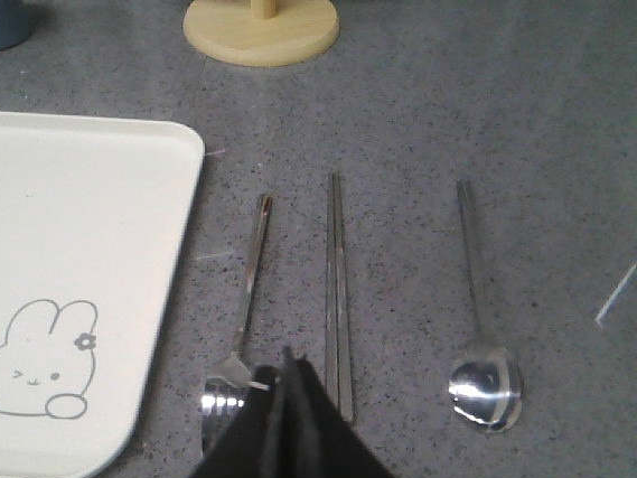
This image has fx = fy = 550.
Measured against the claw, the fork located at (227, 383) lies left.
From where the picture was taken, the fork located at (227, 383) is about 29 cm away.
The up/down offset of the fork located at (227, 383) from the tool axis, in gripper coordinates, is 9 cm down.
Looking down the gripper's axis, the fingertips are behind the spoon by 15 cm.
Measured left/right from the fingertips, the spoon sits 11 cm right.
